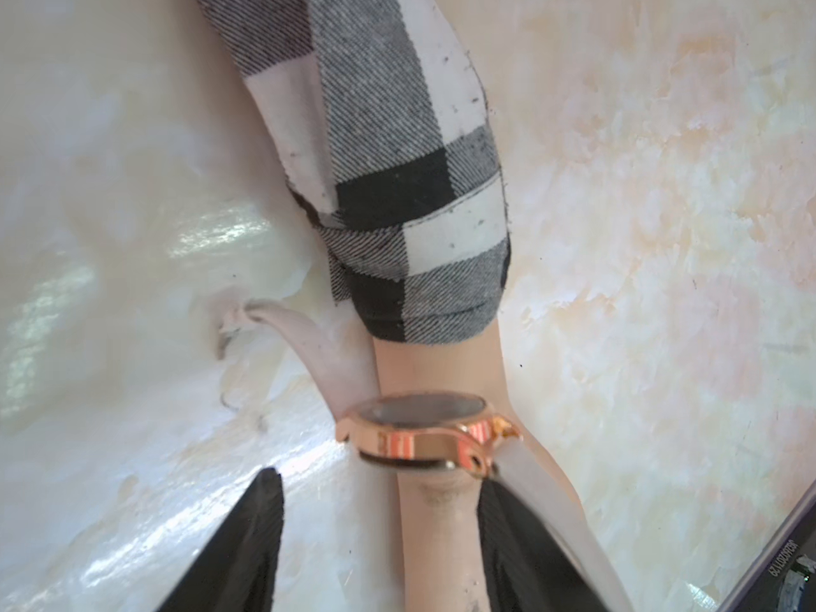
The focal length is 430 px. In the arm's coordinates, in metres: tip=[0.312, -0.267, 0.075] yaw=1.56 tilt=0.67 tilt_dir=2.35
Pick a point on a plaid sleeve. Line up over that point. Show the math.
Plaid sleeve: at (347, 51)
Going straight down, the gripper lands at: (302, 401)
Error right in the picture ≈ -0.007 m, after correcting for the viewing angle (in raw pixels, the point is right of the landing spot)
Error up in the picture ≈ 0.091 m
Picture right, in the arm's axes = (cos(yaw), sin(yaw)) = (cos(1.56), sin(1.56)) = (0.011, 1.000)
Picture up, in the arm's axes = (-sin(yaw), cos(yaw)) = (-1.000, 0.011)
Move = error right · picture right + error up · picture up = -0.007 · (0.011, 1.000) + 0.091 · (-1.000, 0.011) = (-0.091, -0.006) m
Target = tip + move = (0.312, -0.267) + (-0.091, -0.006) = (0.221, -0.273) m
Distance to move = √((-0.091)² + (-0.006)²) = 0.091 m
Lined up to begin with (within 0.02 m)? 0.091 ≥ 0.02, so no
